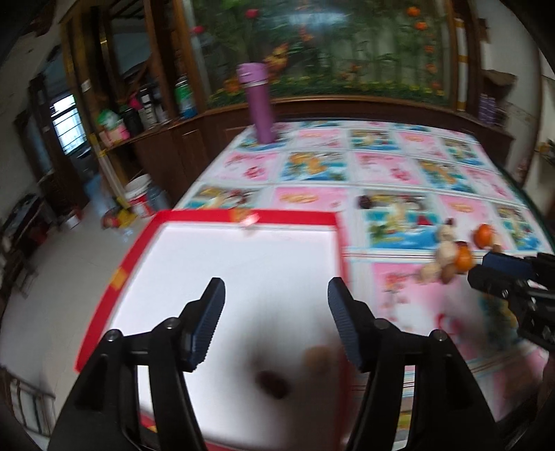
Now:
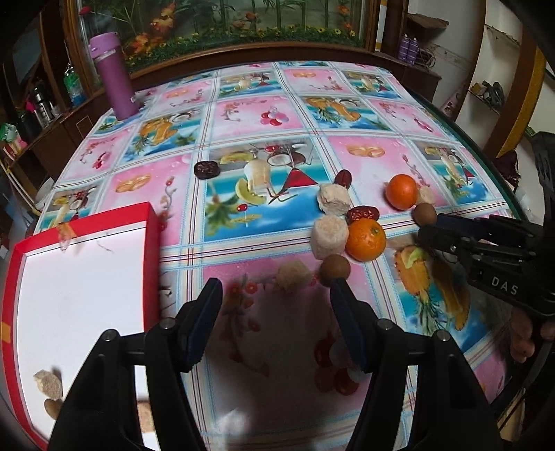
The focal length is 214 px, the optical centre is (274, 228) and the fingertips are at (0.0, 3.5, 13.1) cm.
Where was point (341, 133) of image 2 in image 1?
[446, 193]
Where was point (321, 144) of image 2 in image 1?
[434, 199]
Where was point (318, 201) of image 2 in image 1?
[435, 236]
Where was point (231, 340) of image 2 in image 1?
[390, 308]
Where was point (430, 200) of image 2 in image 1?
[499, 244]
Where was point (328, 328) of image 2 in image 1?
[444, 308]
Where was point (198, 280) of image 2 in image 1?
[370, 269]
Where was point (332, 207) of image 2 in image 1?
[447, 238]
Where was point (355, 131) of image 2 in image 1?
[454, 192]
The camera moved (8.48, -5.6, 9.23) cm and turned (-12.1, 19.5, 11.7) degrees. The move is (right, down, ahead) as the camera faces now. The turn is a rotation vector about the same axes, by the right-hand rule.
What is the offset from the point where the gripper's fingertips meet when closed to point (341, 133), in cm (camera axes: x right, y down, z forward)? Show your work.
Match in image 1: (446, 193)
Lens distortion: too large to triangulate
Estimated depth ≈ 25.3 cm
Right of the camera ≈ 8.9 cm
Down from the camera ≈ -12.6 cm
Offset = (right, down, depth) − fingertips = (8.9, -12.6, 25.3) − (0.0, 3.5, 13.1) = (8.9, -16.1, 12.2) cm
Between the fingers? no
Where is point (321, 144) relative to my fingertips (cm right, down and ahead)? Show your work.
Match in image 1: (434, 199)
Lens distortion: too large to triangulate
Estimated depth ≈ 23.8 cm
Right of the camera ≈ 5.5 cm
Down from the camera ≈ -10.1 cm
Offset = (right, down, depth) − fingertips = (5.5, -10.1, 23.8) − (0.0, 3.5, 13.1) = (5.5, -13.6, 10.7) cm
Between the fingers? no
